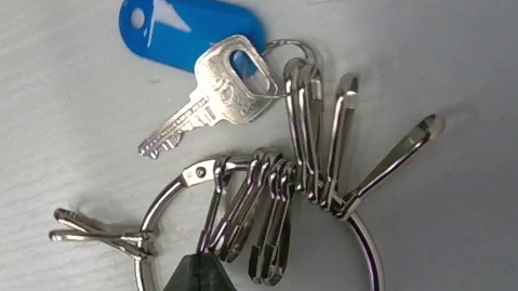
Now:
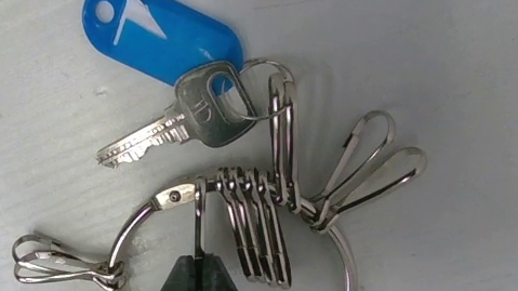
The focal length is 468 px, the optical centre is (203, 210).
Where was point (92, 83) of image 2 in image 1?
[148, 71]
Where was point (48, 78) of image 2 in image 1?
[111, 65]
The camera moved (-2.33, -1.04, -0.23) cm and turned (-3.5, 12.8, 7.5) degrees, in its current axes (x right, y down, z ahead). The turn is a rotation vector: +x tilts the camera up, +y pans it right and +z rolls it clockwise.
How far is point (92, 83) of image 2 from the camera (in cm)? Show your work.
Match in image 1: (148, 71)
Lens distortion: small
With the camera's turn undone = (148, 71) rotated by (3.5, -12.8, -7.5) degrees = (14, 46)
Parallax in x = 14 − 92 = -78 px
Pixels from centre = 14 − 203 = -189 px
Depth = (focal length × move right − pixels from centre × move ahead) ÷ parallax = (468 × (-2.33) − (-189) × (-0.23)) ÷ (-78) = (-1090.44 − 43.47) ÷ (-78) = -1133.91 ÷ (-78) = 14.5 cm
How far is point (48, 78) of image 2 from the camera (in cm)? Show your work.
Match in image 1: (111, 65)
Lens distortion: small
With the camera's turn undone = (111, 65) rotated by (3.5, -12.8, -7.5) degrees = (-30, 42)
Parallax in x = -30 − 48 = -78 px
Pixels from centre = -30 − 203 = -233 px
Depth = (focal length × move right − pixels from centre × move ahead) ÷ parallax = (468 × (-2.33) − (-233) × (-0.23)) ÷ (-78) = (-1090.44 − 53.59) ÷ (-78) = -1144.03 ÷ (-78) = 14.7 cm
